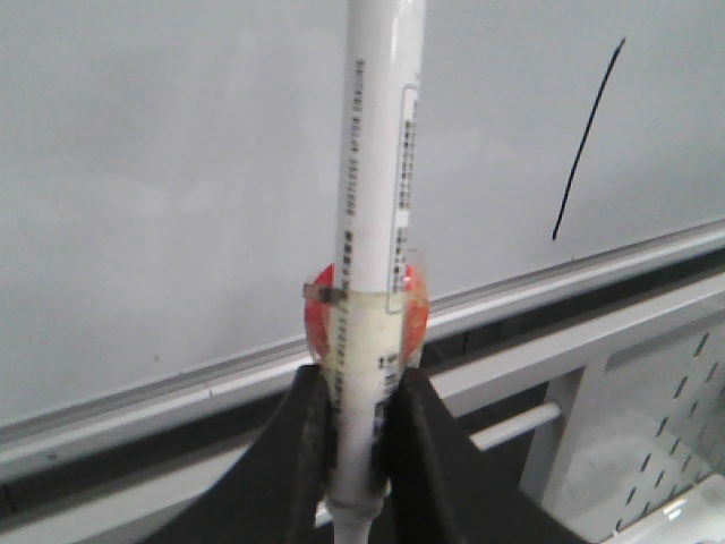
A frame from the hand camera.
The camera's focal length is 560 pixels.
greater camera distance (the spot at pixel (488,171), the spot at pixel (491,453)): the spot at pixel (491,453)
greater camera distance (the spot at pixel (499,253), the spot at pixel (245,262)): the spot at pixel (499,253)
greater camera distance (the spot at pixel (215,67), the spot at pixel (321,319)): the spot at pixel (215,67)
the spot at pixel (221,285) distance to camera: 17.8 centimetres
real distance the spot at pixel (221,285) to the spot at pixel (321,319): 7.3 centimetres
